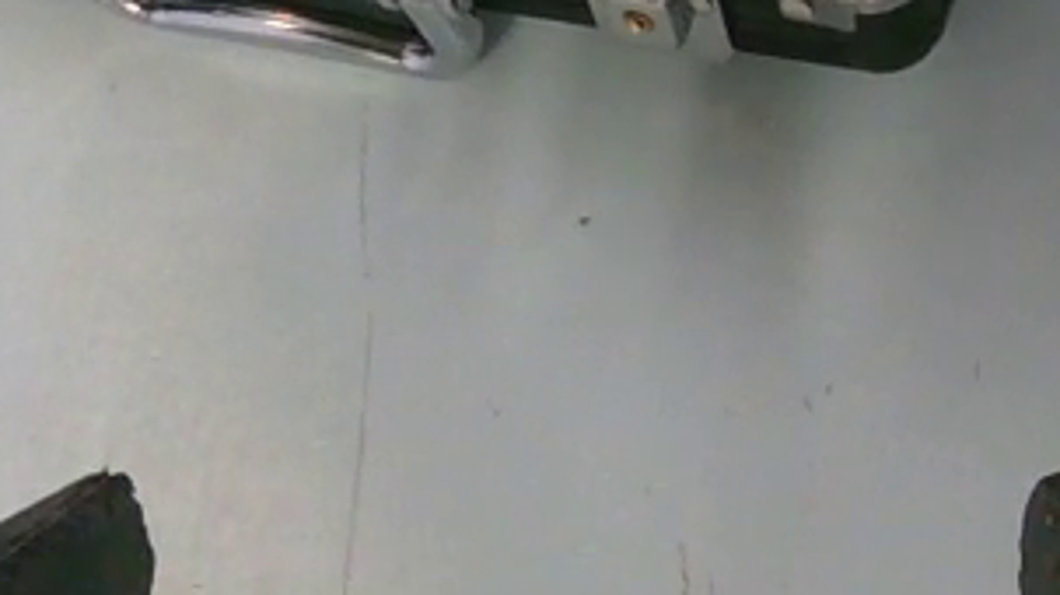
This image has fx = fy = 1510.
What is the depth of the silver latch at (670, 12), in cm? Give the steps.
Physical size ≈ 2.5 cm
Endpoints: (590, 0), (725, 21)
Size in the image = √((725 − 590)² + (21 − 0)²) = 137 px
Depth = focal length × physical size ÷ size in the image = 1510 × 2.5 ÷ 137 = 27.6 cm
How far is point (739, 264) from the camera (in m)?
0.292
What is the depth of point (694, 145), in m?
0.306
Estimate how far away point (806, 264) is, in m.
0.288
